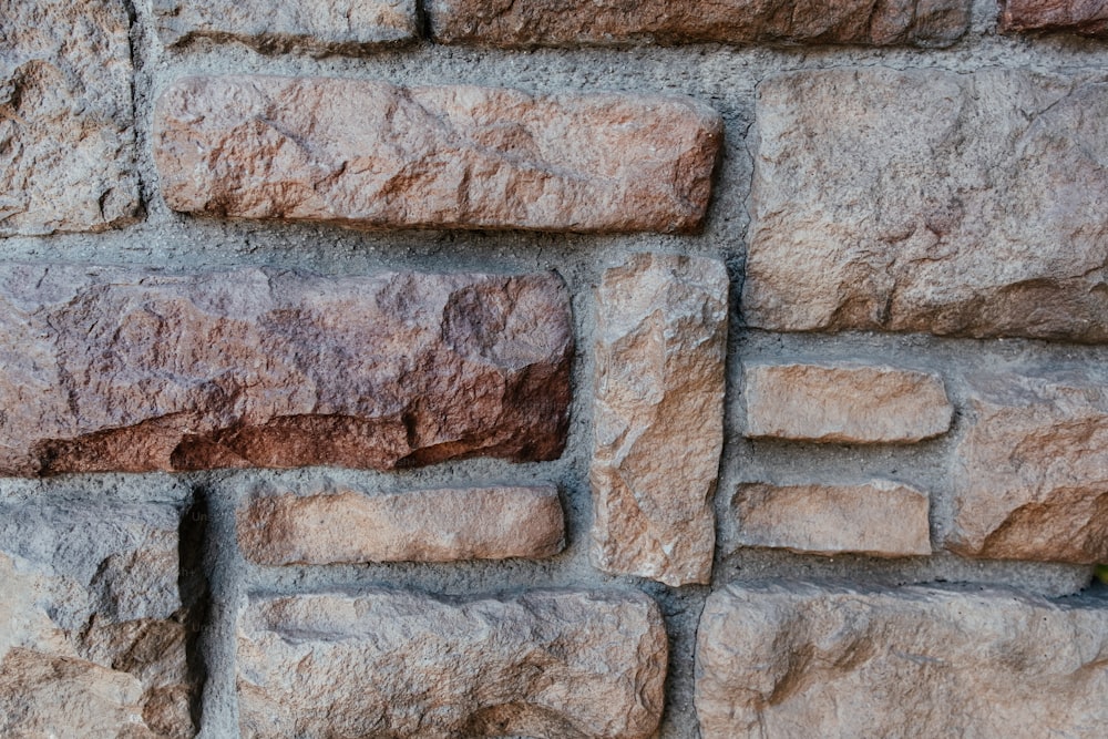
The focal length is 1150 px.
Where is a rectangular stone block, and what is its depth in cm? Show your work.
Position in the image: (433, 156)
Edge pixels: (154, 143), (712, 165)
Span in pixels = √((712 - 154)² + (165 - 143)²) = 558 px
Physical span ≈ 35.1 cm
Depth = focal length × physical span / span in pixels = 1150 × 35.1 / 558 = 72.3 cm
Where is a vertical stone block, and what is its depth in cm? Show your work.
Position in the image: (659, 416)
Edge pixels: (653, 577), (666, 256)
Span in pixels = √((666 - 653)² + (577 - 256)²) = 321 px
Physical span ≈ 20.7 cm
Depth = focal length × physical span / span in pixels = 1150 × 20.7 / 321 = 74.2 cm
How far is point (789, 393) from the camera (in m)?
0.752
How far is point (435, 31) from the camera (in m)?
0.727
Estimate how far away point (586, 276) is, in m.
0.760
